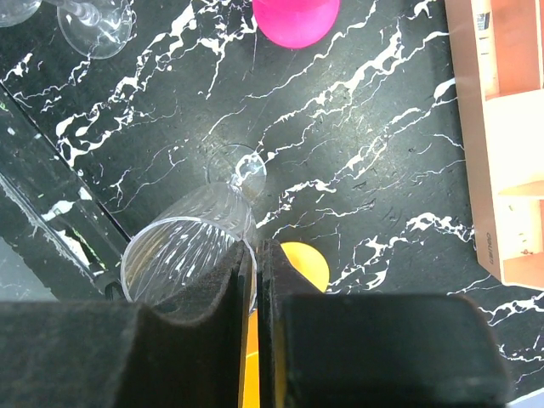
Question: I need to know if pixel <148, 155> is closer than 16 cm to the camera.
Answer: no

Question: I need to know if pixel <517, 321> is closer than 64 cm to the camera.
Answer: yes

Question: I need to know if pixel <283, 281> is closer than 20 cm to the camera.
Answer: yes

